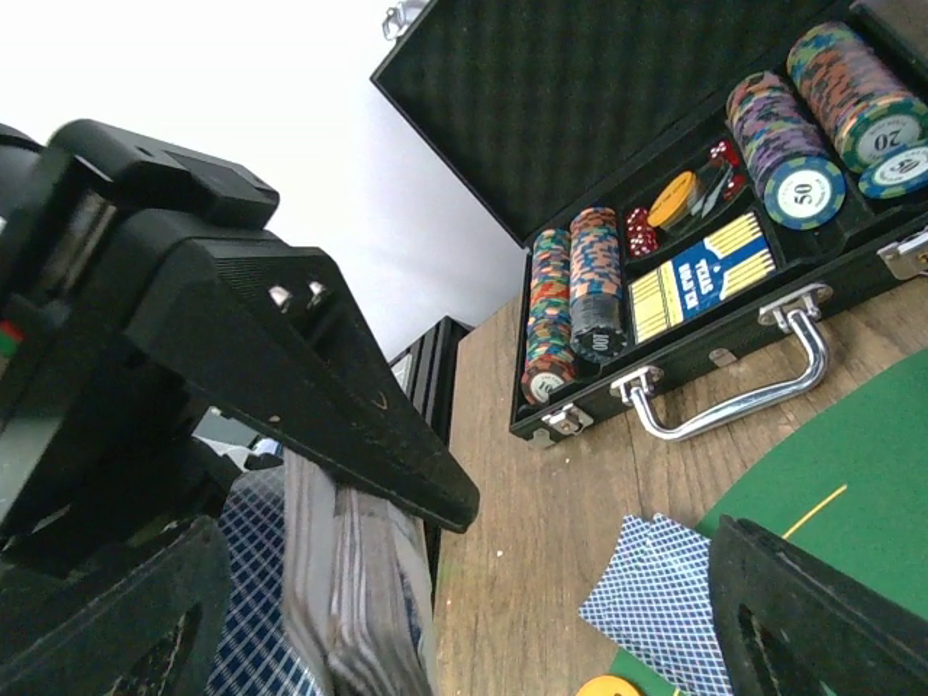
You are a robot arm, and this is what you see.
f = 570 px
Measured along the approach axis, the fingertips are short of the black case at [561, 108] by 43.1 cm.
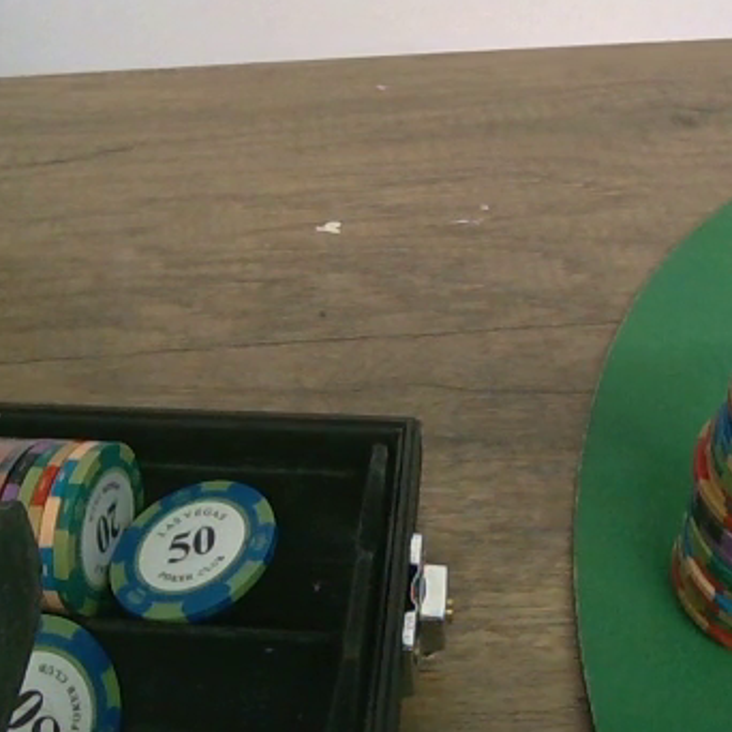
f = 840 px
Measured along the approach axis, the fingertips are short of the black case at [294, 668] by 5.1 cm.
